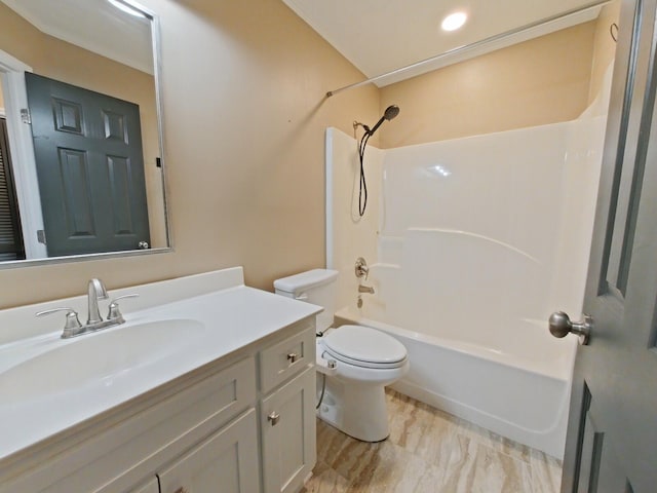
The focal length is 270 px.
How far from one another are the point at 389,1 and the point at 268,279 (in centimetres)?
169

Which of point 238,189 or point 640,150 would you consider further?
point 238,189

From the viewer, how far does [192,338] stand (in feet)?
2.76

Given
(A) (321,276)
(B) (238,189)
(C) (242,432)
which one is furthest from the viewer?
(A) (321,276)

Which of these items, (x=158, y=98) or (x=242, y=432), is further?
(x=158, y=98)

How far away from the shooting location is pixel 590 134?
146 cm

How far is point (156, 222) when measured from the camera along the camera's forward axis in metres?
1.07

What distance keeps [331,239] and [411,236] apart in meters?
0.81

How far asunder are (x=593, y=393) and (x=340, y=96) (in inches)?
80.2

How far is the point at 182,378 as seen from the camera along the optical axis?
63 centimetres

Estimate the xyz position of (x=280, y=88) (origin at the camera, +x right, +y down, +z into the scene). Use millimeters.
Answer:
(-266, -879, 1519)

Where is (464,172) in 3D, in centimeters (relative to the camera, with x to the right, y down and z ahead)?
(104, -57, 208)

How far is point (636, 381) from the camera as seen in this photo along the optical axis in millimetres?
385

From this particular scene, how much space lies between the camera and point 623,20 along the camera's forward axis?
22.9 inches

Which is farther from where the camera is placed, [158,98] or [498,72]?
[498,72]

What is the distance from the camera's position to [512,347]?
1.91 meters

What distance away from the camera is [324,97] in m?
1.82

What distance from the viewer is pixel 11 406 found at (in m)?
0.54

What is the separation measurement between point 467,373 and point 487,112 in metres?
1.84

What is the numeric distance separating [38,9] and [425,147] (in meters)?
2.19

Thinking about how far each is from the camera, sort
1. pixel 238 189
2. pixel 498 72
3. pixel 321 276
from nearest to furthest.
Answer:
pixel 238 189 → pixel 321 276 → pixel 498 72

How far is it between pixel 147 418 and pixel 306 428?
0.68 m

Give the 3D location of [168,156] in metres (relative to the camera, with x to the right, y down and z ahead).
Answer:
(-0.63, -0.36, 1.08)
